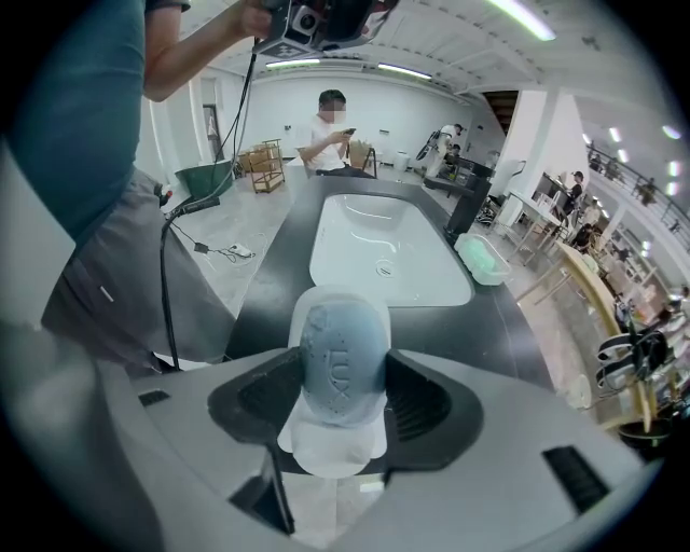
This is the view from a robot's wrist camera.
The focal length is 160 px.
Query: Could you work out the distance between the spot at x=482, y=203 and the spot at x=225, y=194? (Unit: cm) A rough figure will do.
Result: Around 349 centimetres.
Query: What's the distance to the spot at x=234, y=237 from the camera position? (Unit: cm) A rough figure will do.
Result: 157 centimetres, roughly.
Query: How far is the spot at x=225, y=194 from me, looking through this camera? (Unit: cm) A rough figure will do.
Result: The depth is 238 centimetres.
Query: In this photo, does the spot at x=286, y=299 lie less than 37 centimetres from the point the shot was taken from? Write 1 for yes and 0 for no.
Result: 1
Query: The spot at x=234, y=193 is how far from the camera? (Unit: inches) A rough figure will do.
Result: The depth is 94 inches.
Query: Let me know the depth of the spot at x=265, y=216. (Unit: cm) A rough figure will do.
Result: It's about 186 centimetres away.
